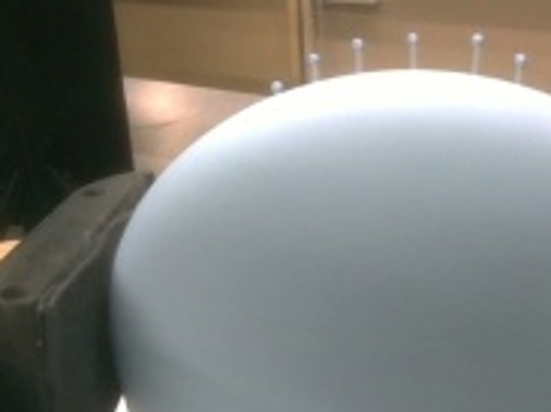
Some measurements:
I wonder if the spot at (489, 251) is further away from the camera than the spot at (103, 97). Yes or no?
Answer:
no
The spot at (350, 341) further away than the spot at (88, 37)? Yes or no?
Answer:
no
How far is the spot at (248, 338) from me, looking through this camera in inches?
Answer:
2.8 inches
How far from the camera would you say the spot at (58, 389) is in inches?
Answer:
2.9 inches
From the camera, how far is the spot at (308, 154) in inches?
Answer:
2.8 inches
Estimate the distance that separates the spot at (103, 97) and the spot at (58, 389). Answer in inches.
Answer:
51.5 inches
